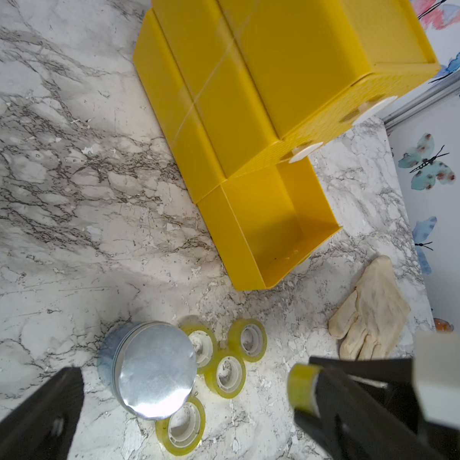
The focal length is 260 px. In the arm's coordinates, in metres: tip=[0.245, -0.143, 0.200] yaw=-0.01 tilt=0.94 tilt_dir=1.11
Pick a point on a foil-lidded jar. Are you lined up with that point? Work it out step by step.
Foil-lidded jar: at (146, 366)
Spot straight below the gripper: (123, 359)
Offset right in the image ~ 0.017 m
Offset up in the image ~ -0.005 m
Image right, in the arm's axes = (cos(yaw), sin(yaw)) = (cos(-0.01), sin(-0.01)) = (1.000, -0.010)
Image up, in the arm's axes = (-sin(yaw), cos(yaw)) = (0.010, 1.000)
Move = offset right * image right + offset up * image up = 0.017 * (1.000, -0.010) + (-0.005) * (0.010, 1.000) = (0.017, -0.005) m
Goal = tip + move = (0.245, -0.143) + (0.017, -0.005) = (0.262, -0.148) m
Distance to move = sqrt(0.017**2 + (-0.005)**2) = 0.018 m
Lined up (within 0.02 m)? 0.018 < 0.02, so yes
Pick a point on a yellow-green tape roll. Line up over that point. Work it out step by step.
Yellow-green tape roll: at (245, 336)
Spot straight below the gripper: (123, 359)
Offset right in the image ~ 0.174 m
Offset up in the image ~ 0.014 m
Image right, in the arm's axes = (cos(yaw), sin(yaw)) = (cos(-0.01), sin(-0.01)) = (1.000, -0.010)
Image up, in the arm's axes = (-sin(yaw), cos(yaw)) = (0.010, 1.000)
Move = offset right * image right + offset up * image up = 0.174 * (1.000, -0.010) + 0.014 * (0.010, 1.000) = (0.174, 0.012) m
Goal = tip + move = (0.245, -0.143) + (0.174, 0.012) = (0.419, -0.131) m
Distance to move = sqrt(0.174**2 + 0.012**2) = 0.174 m
Lined up already (within 0.02 m)? 0.174 >= 0.02, so no
